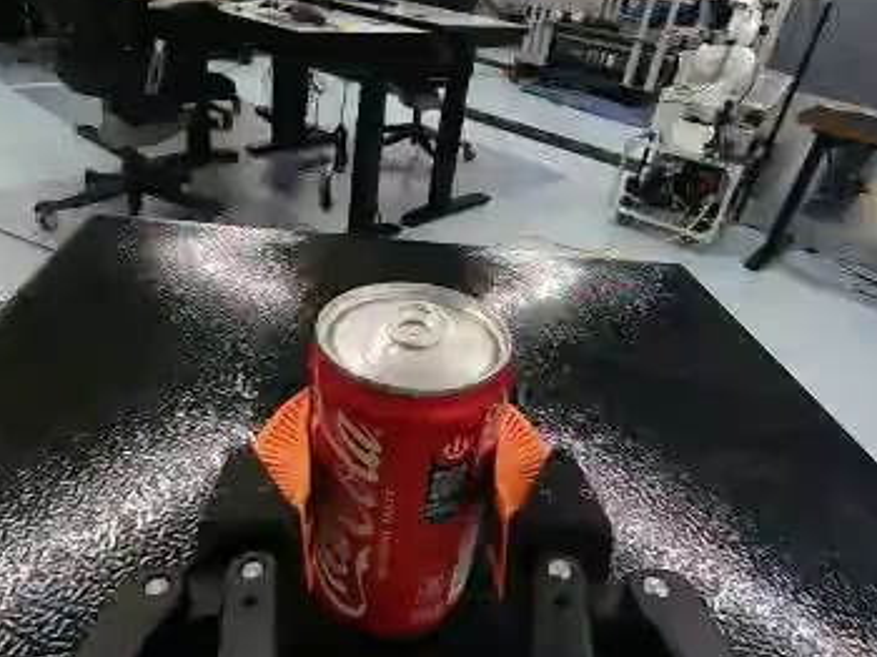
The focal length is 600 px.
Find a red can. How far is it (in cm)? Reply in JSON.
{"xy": [409, 477], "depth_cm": 15.6}
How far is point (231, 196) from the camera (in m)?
2.626
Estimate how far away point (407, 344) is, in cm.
15.9
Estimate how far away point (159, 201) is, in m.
2.450
